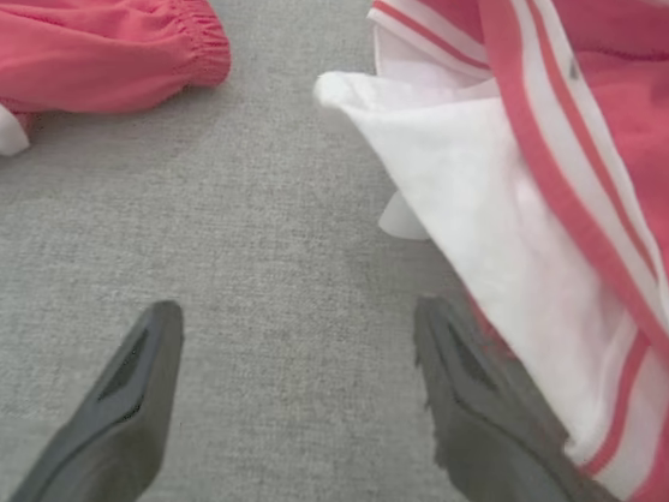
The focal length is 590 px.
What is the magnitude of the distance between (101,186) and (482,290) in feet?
0.404

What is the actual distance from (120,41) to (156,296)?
3.33 inches

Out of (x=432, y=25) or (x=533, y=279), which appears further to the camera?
(x=432, y=25)

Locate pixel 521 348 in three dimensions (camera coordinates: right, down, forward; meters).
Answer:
(0.045, 0.023, 0.143)

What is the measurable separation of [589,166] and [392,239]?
6.0 cm

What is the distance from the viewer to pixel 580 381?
0.472 feet

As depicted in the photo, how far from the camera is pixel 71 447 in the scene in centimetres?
7.2

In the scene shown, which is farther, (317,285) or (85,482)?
(317,285)

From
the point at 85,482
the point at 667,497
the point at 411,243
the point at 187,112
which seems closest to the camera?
the point at 85,482

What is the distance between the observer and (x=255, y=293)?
0.166m

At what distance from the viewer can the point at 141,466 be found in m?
0.079

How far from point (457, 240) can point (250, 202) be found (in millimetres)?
72

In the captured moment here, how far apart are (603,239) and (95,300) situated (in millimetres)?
133

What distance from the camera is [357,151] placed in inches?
8.22

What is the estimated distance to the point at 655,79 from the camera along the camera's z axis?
0.180 metres

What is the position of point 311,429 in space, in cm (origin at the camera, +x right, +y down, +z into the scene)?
(-0.6, 4.4, 14.4)

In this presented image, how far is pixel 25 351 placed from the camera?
0.148 meters

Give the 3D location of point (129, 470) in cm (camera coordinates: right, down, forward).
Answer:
(-2.8, 3.0, 7.6)

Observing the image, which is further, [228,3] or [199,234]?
[228,3]

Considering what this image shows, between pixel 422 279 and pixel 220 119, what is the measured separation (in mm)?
97

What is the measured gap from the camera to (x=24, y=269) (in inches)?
6.46

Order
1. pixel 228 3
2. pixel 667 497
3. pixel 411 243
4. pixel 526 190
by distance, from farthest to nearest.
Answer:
1. pixel 228 3
2. pixel 411 243
3. pixel 526 190
4. pixel 667 497

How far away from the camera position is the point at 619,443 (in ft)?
0.455
